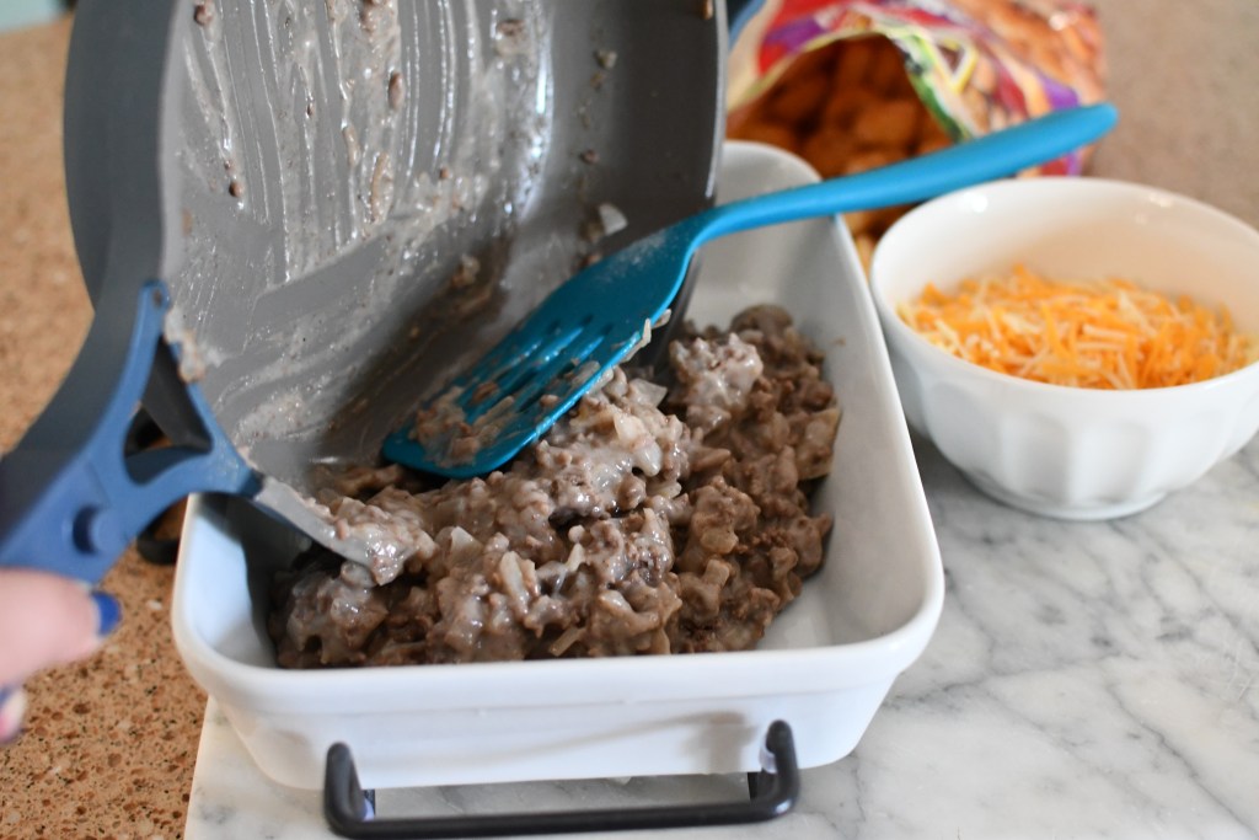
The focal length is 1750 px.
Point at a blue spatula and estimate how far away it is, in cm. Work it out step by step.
Pixel: (654, 279)
Edges: (387, 440), (1103, 103)
Apparent size = sqrt((1103 - 387)^2 + (440 - 103)^2) = 791 px
Real size ≈ 26.5 cm
Distance = focal length * real size / apparent size = 1750 * 26.5 / 791 = 58.6 cm
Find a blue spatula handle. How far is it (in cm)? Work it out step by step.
Pixel: (922, 171)
Edges: (698, 235), (1114, 122)
Apparent size = sqrt((1114 - 698)^2 + (235 - 122)^2) = 431 px
Real size ≈ 15.6 cm
Distance = focal length * real size / apparent size = 1750 * 15.6 / 431 = 63.3 cm
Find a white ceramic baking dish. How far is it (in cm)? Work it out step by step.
Pixel: (638, 690)
Edges: (255, 759), (915, 470)
Apparent size = sqrt((915 - 255)^2 + (759 - 470)^2) = 721 px
Real size ≈ 19.6 cm
Distance = focal length * real size / apparent size = 1750 * 19.6 / 721 = 47.6 cm
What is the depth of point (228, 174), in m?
0.495
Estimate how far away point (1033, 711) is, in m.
0.530
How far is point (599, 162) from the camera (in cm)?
64.2
